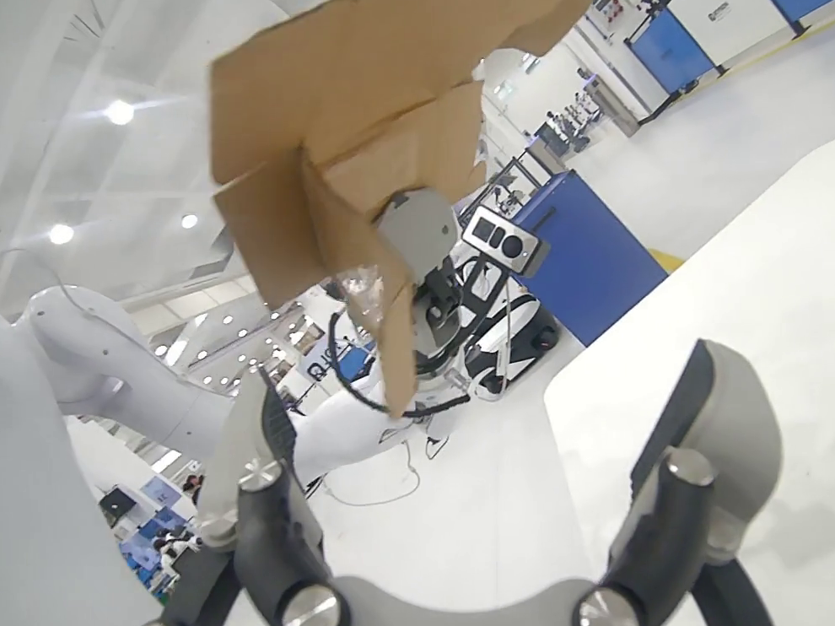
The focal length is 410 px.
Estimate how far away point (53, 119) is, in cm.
327.2
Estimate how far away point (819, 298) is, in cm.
40.6
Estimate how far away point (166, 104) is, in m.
4.038
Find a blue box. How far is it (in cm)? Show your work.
Position in the image: (596, 272)
Endpoints: (534, 295), (618, 219)
Size in pixels = √((618 - 534)² + (295 - 219)²) = 113 px
Actual size ≈ 38.5 cm
Depth = focal length × actual size / size in pixels = 410 × 38.5 / 113 = 139.7 cm
